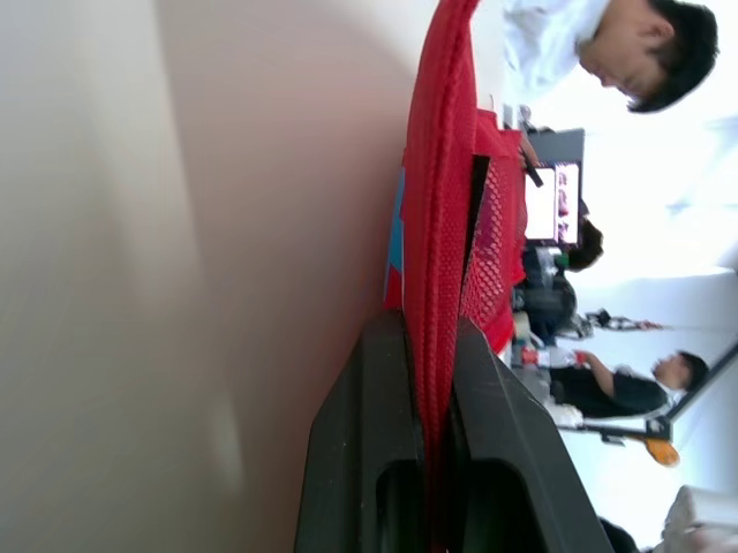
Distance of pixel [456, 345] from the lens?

It's roughly 6.7 cm from the lens.

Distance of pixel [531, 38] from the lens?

It's roughly 87.9 cm from the lens.

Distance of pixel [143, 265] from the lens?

It's roughly 7.0 cm from the lens.

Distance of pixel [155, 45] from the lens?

It's roughly 7.2 cm from the lens.

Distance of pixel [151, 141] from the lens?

It's roughly 7.1 cm from the lens.

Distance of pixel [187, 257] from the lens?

It's roughly 7.6 cm from the lens.

